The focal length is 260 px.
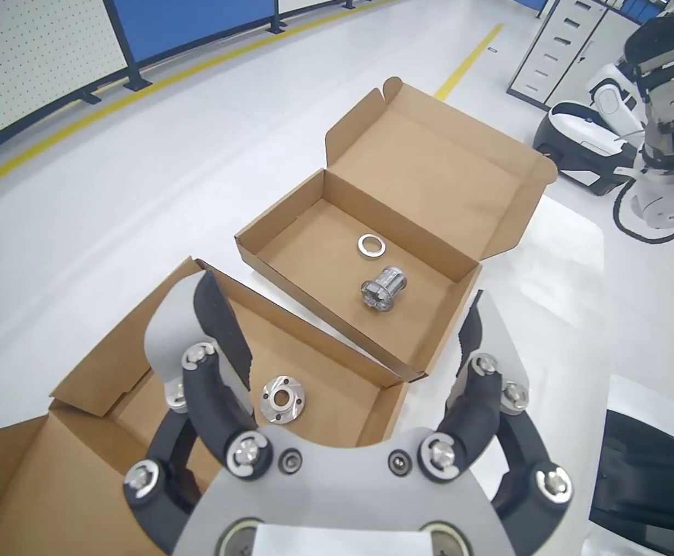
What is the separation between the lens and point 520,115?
6.146 feet

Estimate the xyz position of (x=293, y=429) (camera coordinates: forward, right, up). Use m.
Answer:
(0.323, -0.054, -0.190)

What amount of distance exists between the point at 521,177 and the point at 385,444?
1.873ft

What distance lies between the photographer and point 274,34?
210.0 cm

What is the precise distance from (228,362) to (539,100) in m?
2.90

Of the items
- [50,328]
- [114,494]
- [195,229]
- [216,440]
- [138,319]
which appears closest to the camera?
[216,440]

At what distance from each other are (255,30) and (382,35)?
1160 millimetres

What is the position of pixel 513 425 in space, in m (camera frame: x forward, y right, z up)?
(0.077, 0.054, -0.045)

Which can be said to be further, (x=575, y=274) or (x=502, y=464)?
(x=575, y=274)

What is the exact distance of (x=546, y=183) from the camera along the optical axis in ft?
1.42

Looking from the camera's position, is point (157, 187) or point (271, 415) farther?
point (157, 187)

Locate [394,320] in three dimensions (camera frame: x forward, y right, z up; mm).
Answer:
(412, 90, -67)

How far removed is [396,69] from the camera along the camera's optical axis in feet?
6.54

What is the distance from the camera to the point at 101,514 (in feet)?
0.70

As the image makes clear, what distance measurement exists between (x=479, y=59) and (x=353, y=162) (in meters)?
2.95

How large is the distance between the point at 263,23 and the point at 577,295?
9.361 feet

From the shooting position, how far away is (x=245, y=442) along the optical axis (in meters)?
0.06

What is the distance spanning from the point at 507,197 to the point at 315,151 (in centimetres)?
106.7

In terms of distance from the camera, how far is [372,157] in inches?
18.86

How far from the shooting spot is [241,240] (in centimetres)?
38.3

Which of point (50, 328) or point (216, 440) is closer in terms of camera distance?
point (216, 440)

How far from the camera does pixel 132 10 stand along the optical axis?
3.929ft

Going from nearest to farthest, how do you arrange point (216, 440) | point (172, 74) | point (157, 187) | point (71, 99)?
1. point (216, 440)
2. point (157, 187)
3. point (71, 99)
4. point (172, 74)
